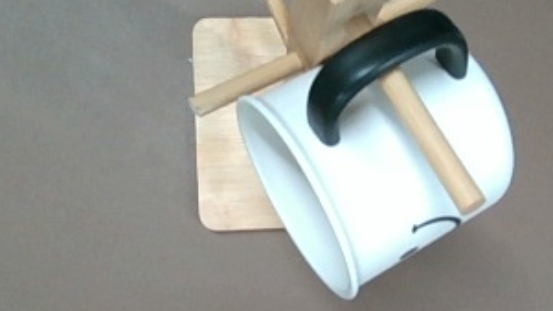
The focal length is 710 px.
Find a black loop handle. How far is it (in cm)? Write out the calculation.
Position in the image: (423, 30)
Edges: (307, 111), (460, 31)
Size in the image = sqrt((460 - 307)**2 + (111 - 31)**2) = 173 px
Real size ~ 6.0 cm
Depth = focal length * real size / size in the image = 710 * 6.0 / 173 = 24.6 cm
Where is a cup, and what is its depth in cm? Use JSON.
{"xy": [359, 195], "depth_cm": 26.3}
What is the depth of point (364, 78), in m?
0.24
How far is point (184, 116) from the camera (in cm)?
54.4
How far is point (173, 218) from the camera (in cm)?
54.3
